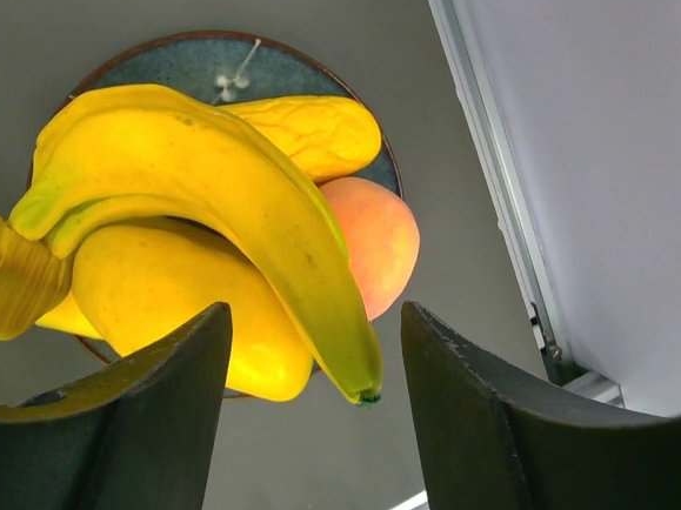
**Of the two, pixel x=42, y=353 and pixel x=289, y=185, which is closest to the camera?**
Pixel x=289, y=185

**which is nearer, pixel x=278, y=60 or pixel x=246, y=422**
Pixel x=278, y=60

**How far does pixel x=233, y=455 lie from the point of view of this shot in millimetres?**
320 mm

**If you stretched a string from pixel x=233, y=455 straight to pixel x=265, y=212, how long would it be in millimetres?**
235 mm

